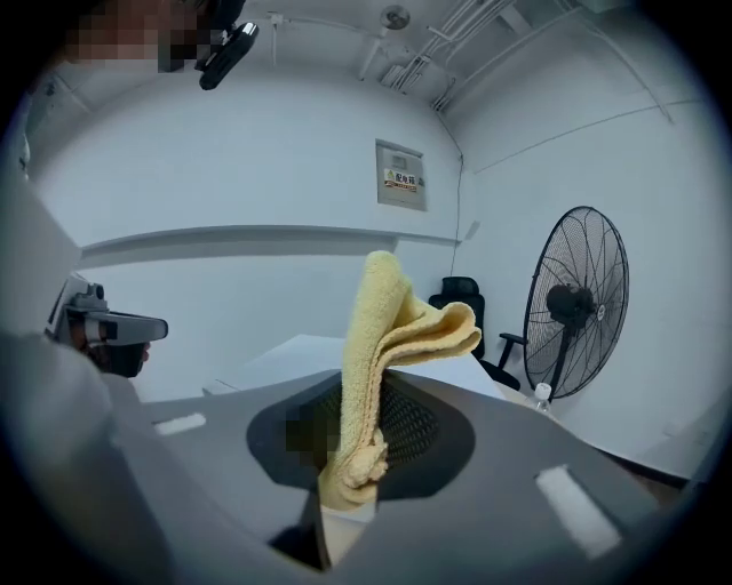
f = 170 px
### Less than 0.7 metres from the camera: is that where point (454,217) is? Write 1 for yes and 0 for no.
0

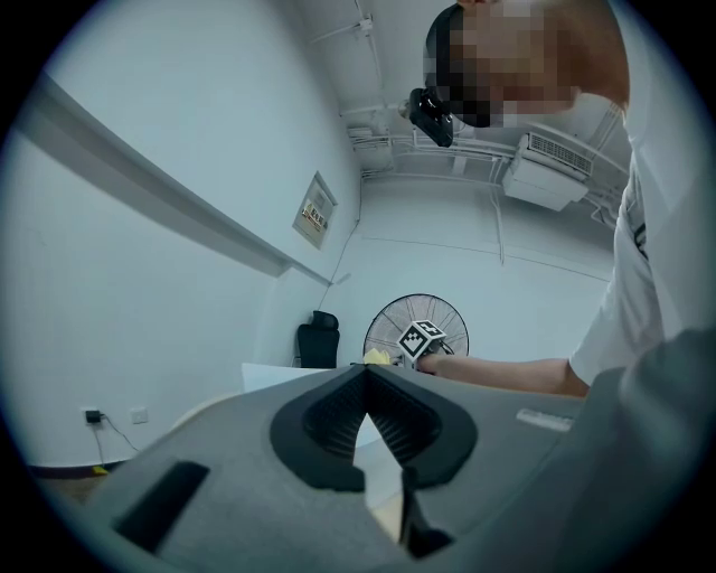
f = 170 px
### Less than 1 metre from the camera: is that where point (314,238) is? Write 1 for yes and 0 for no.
0

